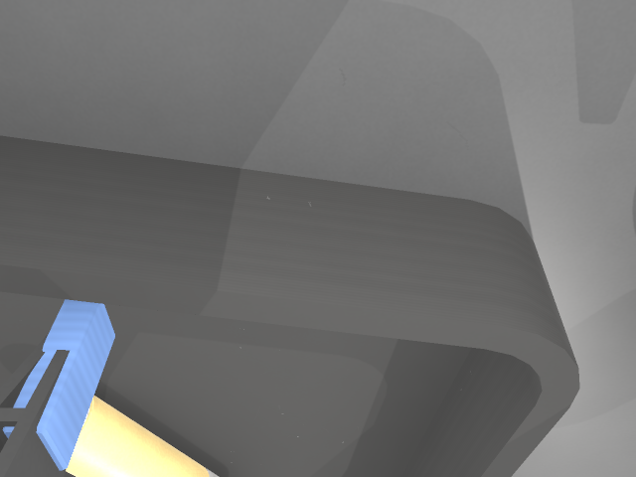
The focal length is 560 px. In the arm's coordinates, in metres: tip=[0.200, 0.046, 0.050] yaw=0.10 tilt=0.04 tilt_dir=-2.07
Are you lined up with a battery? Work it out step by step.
Battery: at (125, 449)
Spot straight below the gripper: (372, 229)
Error right in the image ≈ -0.067 m
Error up in the image ≈ -0.078 m
Image right, in the arm's axes = (cos(yaw), sin(yaw)) = (cos(0.10), sin(0.10)) = (0.995, 0.100)
Image up, in the arm's axes = (-sin(yaw), cos(yaw)) = (-0.100, 0.995)
Move = error right × image right + error up × image up = -0.067 × (0.995, 0.100) + (-0.078) × (-0.100, 0.995) = (-0.059, -0.084) m
New position = tip + move = (0.200, 0.046) + (-0.059, -0.084) = (0.141, -0.038) m
Length of the move = √((-0.059)² + (-0.084)²) = 0.103 m
Lined up (within 0.02 m)? 0.103 ≥ 0.02, so no
